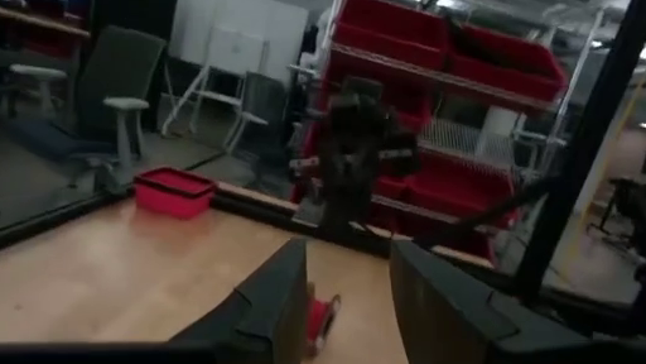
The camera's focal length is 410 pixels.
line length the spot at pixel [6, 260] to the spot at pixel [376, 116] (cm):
48.4
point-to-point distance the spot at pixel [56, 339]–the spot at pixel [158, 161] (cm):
338.6
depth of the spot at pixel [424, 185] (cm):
216.9
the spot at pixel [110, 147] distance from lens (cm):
199.1
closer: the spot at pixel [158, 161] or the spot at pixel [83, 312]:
spot at pixel [83, 312]
